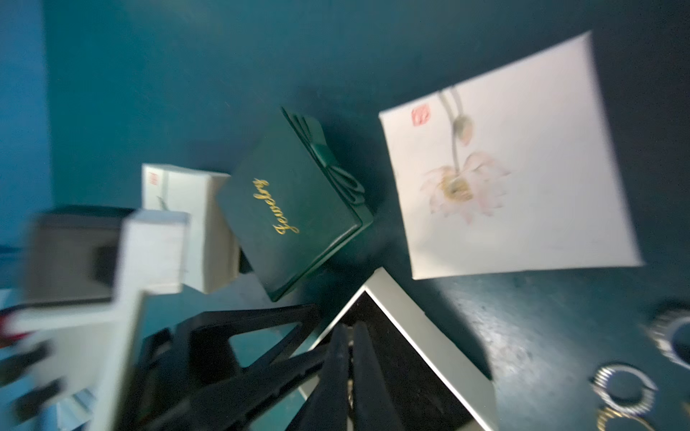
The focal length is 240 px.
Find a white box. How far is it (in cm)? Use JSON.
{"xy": [175, 189], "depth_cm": 19.1}
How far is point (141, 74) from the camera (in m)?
0.266
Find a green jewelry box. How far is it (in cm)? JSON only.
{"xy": [291, 199], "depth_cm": 14.6}
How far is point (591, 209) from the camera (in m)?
0.109
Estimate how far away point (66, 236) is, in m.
0.080
